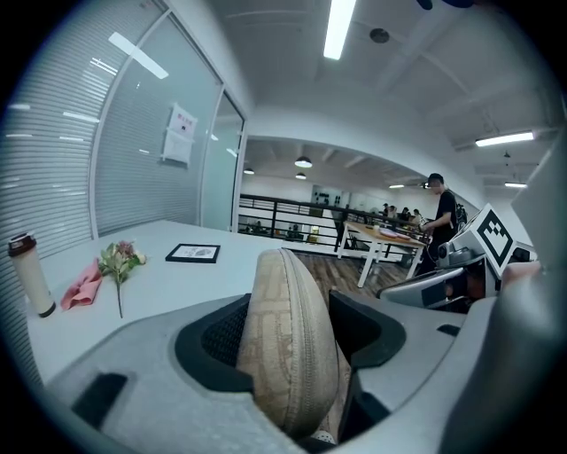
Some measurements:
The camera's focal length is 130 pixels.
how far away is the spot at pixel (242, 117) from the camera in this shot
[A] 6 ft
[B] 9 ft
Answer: A
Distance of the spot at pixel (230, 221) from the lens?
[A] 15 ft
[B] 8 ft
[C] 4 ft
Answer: B
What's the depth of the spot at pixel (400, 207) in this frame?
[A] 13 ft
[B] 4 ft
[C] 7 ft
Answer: A
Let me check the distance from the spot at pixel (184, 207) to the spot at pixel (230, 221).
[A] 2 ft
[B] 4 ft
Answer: B
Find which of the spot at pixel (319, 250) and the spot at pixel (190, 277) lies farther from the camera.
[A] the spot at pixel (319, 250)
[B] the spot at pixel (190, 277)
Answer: A
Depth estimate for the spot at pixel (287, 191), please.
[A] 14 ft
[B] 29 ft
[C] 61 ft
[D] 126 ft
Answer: A
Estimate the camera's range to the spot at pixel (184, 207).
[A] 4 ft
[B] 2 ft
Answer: A
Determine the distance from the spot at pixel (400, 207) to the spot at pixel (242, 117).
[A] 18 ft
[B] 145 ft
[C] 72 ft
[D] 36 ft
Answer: A
